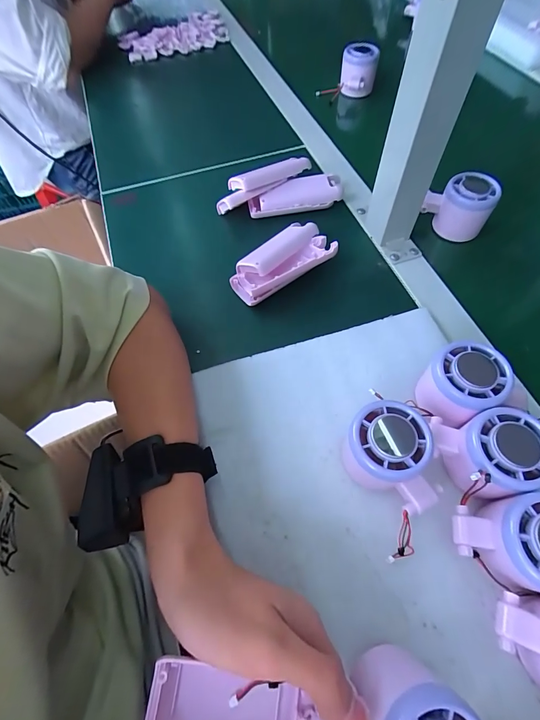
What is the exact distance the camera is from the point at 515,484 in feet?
0.737

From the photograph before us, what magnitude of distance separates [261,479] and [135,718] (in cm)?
22.9

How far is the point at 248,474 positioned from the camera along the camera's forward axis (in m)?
0.282

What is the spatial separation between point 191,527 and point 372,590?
0.137m

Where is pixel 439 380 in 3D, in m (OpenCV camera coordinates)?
(0.129, 0.016, 0.268)

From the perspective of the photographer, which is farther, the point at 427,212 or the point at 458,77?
the point at 427,212

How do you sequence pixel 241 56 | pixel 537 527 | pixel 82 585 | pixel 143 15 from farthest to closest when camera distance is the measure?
pixel 143 15 > pixel 241 56 > pixel 82 585 > pixel 537 527

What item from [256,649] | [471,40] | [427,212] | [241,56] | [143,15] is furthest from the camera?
[143,15]

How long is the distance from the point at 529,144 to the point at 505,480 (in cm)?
91.3

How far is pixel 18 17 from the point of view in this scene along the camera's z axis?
60.3 centimetres

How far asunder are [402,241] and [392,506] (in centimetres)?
29.1

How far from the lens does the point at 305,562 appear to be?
252 millimetres

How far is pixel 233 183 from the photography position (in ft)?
1.408

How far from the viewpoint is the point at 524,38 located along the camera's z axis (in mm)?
589

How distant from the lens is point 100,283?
272 mm

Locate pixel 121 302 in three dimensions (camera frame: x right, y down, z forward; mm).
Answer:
(-114, -44, 271)

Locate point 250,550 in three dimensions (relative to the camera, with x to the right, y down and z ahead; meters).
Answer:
(-0.014, 0.139, 0.257)

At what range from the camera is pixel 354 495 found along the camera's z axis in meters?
0.272

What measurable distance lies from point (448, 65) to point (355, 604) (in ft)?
1.265

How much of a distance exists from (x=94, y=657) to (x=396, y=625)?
0.250 m

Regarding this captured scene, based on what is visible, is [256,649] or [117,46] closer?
[256,649]

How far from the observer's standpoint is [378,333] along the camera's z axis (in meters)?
0.345

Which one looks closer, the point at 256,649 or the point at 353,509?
the point at 256,649
